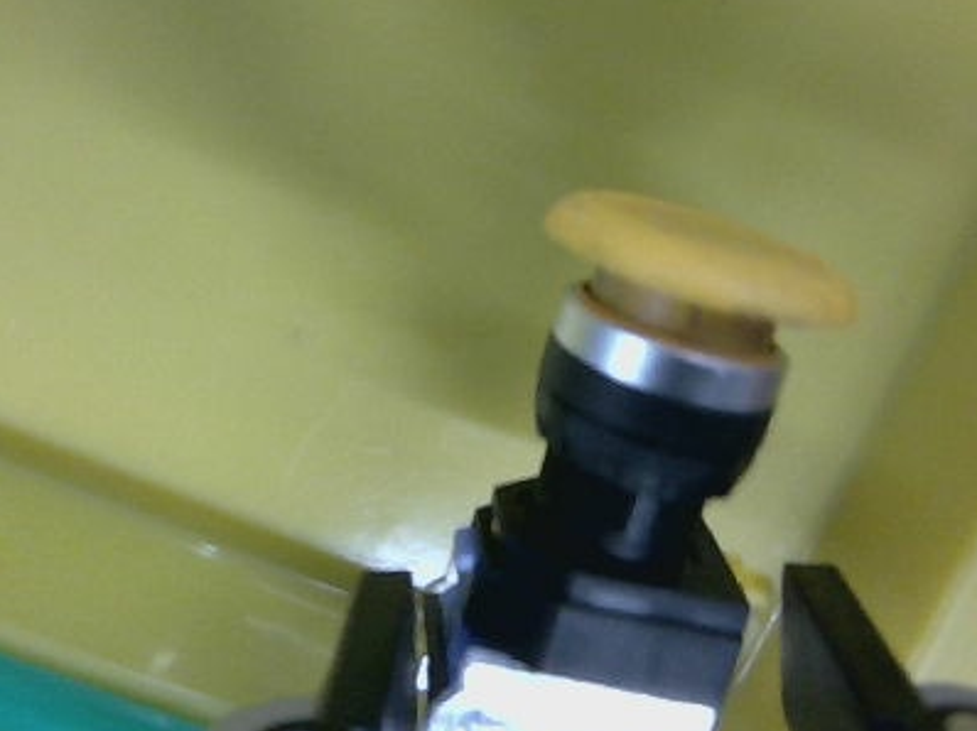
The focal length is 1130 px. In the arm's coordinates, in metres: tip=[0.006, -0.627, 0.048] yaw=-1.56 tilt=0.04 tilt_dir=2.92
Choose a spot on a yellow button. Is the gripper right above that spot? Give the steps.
Yellow button: at (664, 366)
Spot straight below the gripper: (596, 639)
Gap right in the picture: about 0.007 m
Gap up in the picture: about 0.042 m
Picture right, in the arm's axes = (cos(yaw), sin(yaw)) = (cos(-1.56), sin(-1.56)) = (0.011, -1.000)
Picture up, in the arm's axes = (-sin(yaw), cos(yaw)) = (1.000, 0.011)
Move = gap right * picture right + gap up * picture up = 0.007 * (0.011, -1.000) + 0.042 * (1.000, 0.011) = (0.042, -0.007) m
New position = tip + move = (0.006, -0.627) + (0.042, -0.007) = (0.048, -0.634) m
Length of the move = sqrt(0.042^2 + (-0.007)^2) = 0.043 m
Lined up (within 0.02 m)? 0.043 >= 0.02, so no
